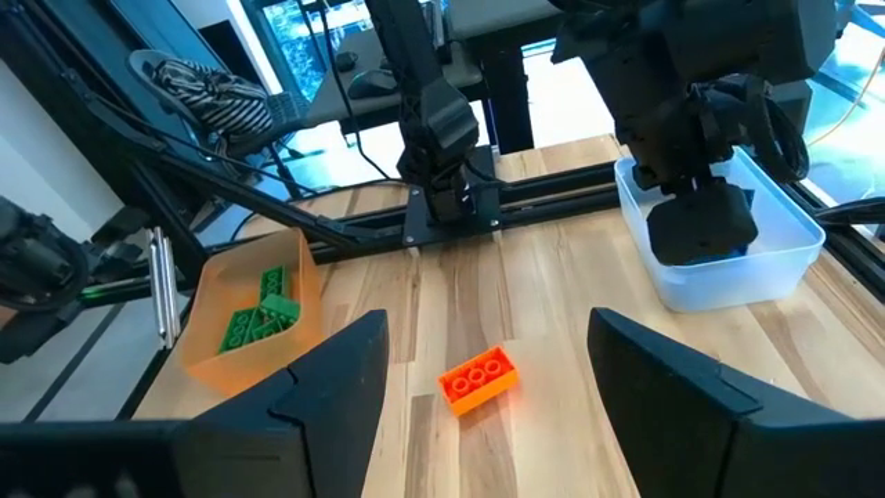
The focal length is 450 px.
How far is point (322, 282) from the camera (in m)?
0.576
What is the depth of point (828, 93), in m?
2.142
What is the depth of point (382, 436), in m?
0.393
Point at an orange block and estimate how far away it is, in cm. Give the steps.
Pixel: (484, 378)
Edge pixels: (446, 397), (511, 363)
Apparent size = √((511 − 446)² + (397 − 363)²) = 73 px
Real size ≈ 6.5 cm
Distance = focal length × real size / apparent size = 450 × 6.5 / 73 = 40.1 cm
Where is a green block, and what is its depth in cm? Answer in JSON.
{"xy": [281, 309], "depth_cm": 50.4}
